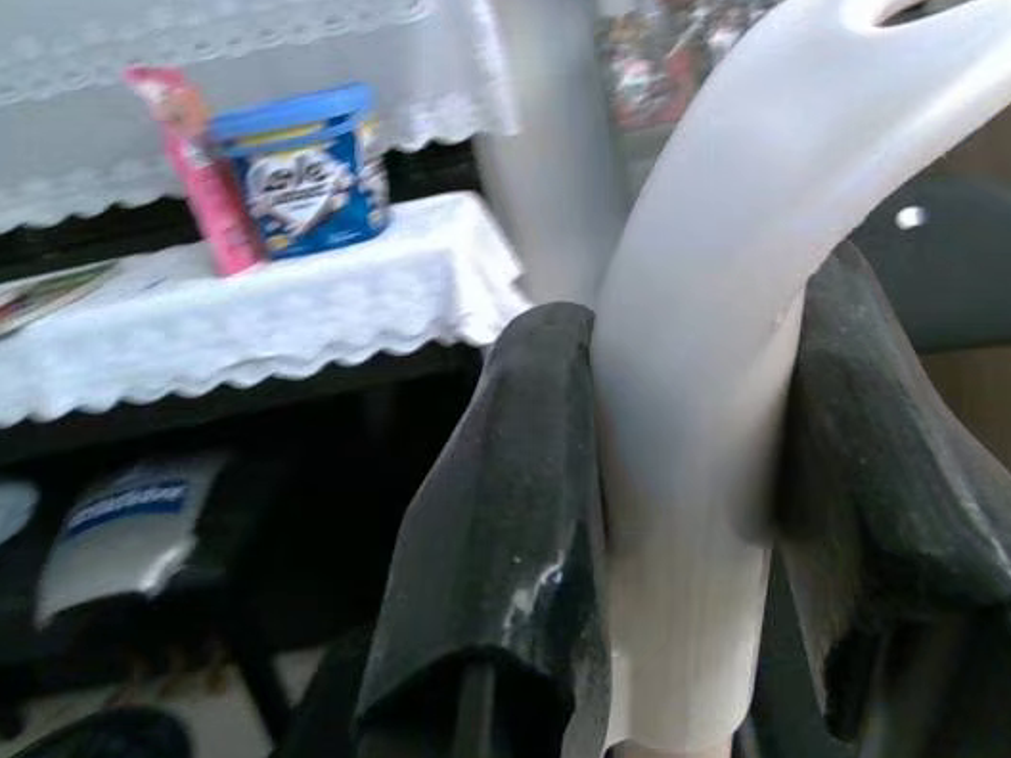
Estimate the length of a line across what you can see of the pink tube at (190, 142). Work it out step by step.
Actual size ≈ 24.3 cm
Opposite edges: (155, 68), (249, 267)
Apparent size = √((249 - 155)² + (267 - 68)²) = 220 px
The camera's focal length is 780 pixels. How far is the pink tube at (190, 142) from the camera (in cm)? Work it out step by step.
Depth = focal length · actual size / apparent size = 780 · 24.3 / 220 = 86.2 cm
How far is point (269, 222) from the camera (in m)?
0.92
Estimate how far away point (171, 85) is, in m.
0.88
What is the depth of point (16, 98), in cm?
106.4
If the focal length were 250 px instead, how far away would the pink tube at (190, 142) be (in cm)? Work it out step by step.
Depth = focal length · actual size / apparent size = 250 · 24.3 / 220 = 27.6 cm
